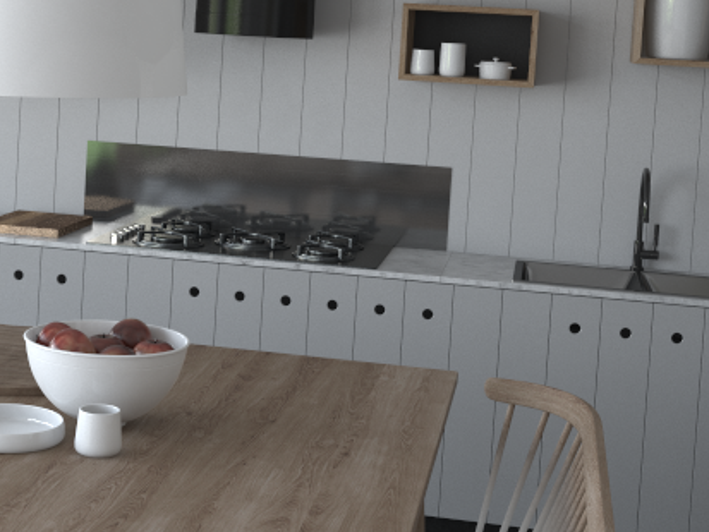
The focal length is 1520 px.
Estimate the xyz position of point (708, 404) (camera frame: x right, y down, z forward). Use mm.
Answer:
(1075, 412, 4845)

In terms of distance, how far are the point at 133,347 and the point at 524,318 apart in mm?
2167

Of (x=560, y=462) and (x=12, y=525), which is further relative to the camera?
(x=560, y=462)

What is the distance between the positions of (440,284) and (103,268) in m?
1.11

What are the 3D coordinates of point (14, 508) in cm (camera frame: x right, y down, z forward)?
(-53, 38, 238)

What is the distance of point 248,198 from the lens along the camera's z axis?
217 inches

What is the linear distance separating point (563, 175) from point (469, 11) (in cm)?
69

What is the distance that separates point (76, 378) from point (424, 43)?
9.47ft

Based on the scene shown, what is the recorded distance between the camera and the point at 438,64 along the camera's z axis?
17.6 ft

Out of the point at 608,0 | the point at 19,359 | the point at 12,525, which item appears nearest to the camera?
the point at 12,525

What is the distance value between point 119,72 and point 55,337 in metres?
0.69

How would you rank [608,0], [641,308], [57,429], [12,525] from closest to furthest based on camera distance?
1. [12,525]
2. [57,429]
3. [641,308]
4. [608,0]

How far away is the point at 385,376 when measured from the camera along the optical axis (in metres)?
3.46

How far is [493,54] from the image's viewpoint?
532 cm

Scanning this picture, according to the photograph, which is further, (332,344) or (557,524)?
(332,344)

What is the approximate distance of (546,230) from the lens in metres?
5.40

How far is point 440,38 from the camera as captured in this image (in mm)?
5342

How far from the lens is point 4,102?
5.59 m

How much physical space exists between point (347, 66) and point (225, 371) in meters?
2.24

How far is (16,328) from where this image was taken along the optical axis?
357cm

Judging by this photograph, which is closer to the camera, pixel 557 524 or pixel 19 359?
pixel 557 524

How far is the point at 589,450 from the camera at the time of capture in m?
2.83

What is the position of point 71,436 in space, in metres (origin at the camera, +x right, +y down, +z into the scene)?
(-0.52, 0.31, 2.79)
